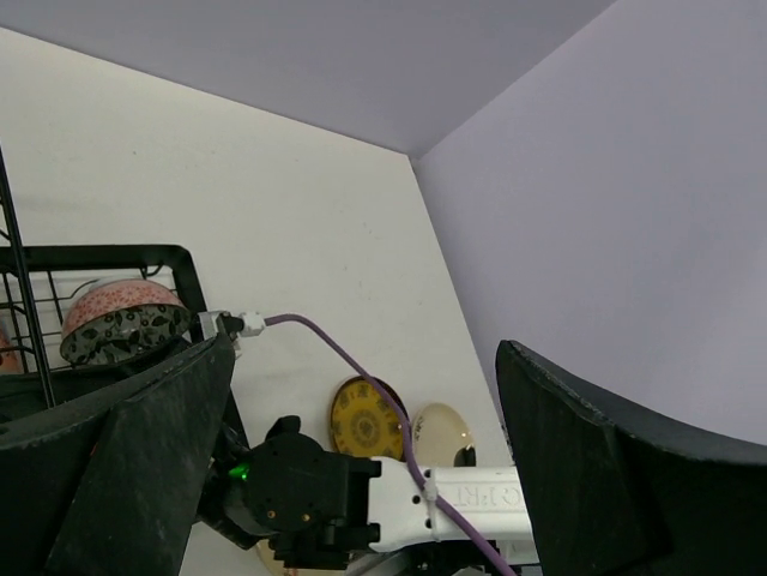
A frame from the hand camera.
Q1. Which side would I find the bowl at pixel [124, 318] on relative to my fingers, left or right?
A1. Left.

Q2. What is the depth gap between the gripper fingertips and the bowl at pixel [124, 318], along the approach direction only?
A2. 16.8 cm.

